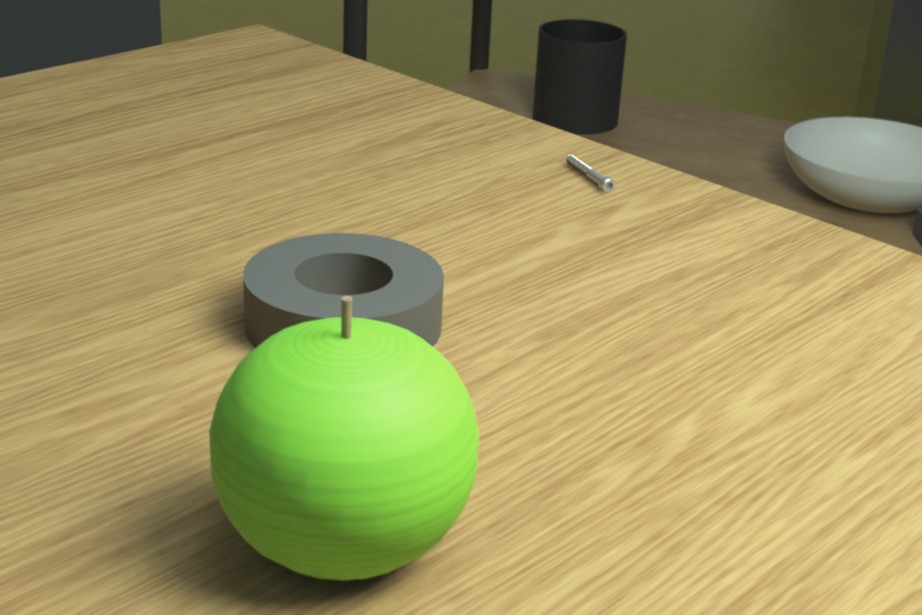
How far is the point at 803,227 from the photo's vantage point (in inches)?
22.35

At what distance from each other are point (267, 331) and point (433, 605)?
133mm

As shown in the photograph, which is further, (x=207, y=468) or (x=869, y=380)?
(x=869, y=380)

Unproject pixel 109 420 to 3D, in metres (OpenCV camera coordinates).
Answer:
(-0.102, 0.033, 0.414)

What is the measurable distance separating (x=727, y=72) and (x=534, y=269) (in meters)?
3.277

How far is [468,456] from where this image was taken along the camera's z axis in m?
0.339

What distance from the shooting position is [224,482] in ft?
1.094

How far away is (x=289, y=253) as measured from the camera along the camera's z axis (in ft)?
1.566

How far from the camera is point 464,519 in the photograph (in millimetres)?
378

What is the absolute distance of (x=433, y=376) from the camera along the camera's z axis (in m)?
0.336

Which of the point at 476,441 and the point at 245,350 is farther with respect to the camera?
the point at 245,350

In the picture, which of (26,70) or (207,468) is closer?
(207,468)

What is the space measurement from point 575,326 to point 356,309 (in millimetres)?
81

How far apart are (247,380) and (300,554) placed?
0.042 m

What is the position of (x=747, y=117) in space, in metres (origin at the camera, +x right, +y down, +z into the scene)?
(0.296, -0.196, 1.478)

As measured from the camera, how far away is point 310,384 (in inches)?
12.78

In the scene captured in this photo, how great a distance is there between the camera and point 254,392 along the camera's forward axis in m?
0.329
